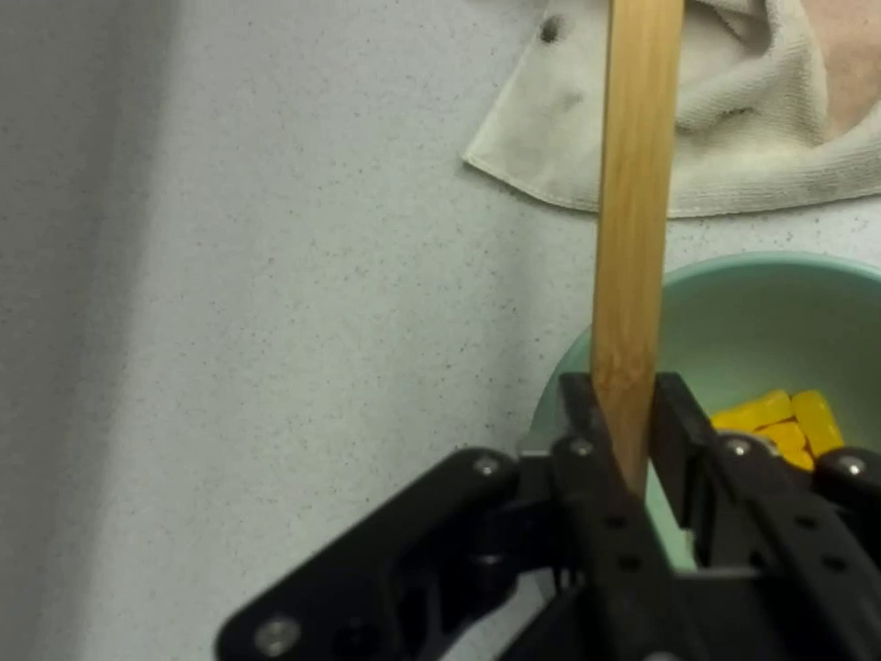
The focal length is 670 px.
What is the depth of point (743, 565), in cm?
10.4
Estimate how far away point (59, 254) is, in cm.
43.1
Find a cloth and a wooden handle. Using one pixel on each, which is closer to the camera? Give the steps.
Cloth: pixel (854, 97), depth ≈ 29.8 cm
Wooden handle: pixel (639, 310), depth ≈ 16.0 cm
Depths: 16.0 < 29.8
Answer: wooden handle
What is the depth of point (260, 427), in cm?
39.9
